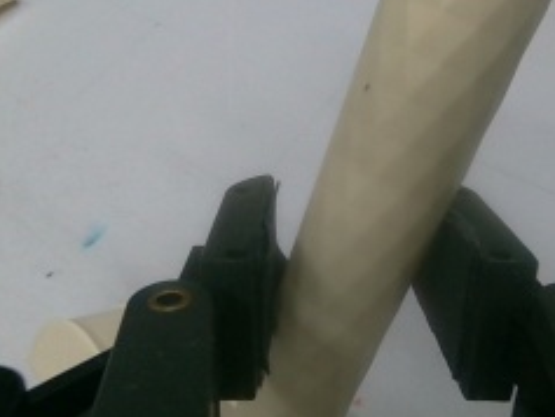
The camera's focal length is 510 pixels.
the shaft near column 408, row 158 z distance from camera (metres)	0.075
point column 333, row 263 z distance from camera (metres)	0.085
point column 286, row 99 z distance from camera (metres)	0.251
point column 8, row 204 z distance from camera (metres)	0.244
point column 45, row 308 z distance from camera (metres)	0.213
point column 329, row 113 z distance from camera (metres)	0.242
